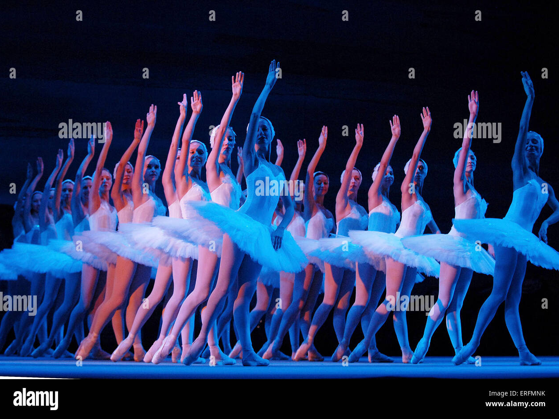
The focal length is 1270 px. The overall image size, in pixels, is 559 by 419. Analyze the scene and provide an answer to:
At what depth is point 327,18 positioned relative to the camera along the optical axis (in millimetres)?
12828

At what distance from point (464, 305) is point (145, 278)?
4.68 meters

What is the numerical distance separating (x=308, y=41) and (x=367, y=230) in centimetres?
225

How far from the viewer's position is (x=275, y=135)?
534 inches

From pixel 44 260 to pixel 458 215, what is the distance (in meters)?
3.79

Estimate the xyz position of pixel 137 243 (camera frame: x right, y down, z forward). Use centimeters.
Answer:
(-111, 27, 994)

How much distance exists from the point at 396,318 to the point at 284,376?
107 inches

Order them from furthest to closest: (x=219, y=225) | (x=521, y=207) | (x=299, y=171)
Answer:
1. (x=299, y=171)
2. (x=521, y=207)
3. (x=219, y=225)

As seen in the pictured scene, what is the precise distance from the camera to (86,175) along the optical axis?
1359 cm

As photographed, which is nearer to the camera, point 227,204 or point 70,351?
point 227,204

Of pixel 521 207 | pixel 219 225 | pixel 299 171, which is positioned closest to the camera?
pixel 219 225

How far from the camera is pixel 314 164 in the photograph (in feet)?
37.1

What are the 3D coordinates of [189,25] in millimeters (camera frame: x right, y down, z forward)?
(-891, -1820, 12539)

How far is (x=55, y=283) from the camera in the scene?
11742mm

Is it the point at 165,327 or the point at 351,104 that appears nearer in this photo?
the point at 165,327

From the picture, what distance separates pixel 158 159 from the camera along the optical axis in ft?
36.9

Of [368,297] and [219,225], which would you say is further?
[368,297]

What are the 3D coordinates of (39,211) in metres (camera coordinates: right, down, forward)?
(-2.25, 0.01, 11.92)

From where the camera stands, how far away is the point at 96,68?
1247cm

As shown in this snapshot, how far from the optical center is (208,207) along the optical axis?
28.3 ft

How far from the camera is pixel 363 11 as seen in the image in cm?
1301

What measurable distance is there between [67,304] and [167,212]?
12.7 feet

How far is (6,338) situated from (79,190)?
72.0 inches
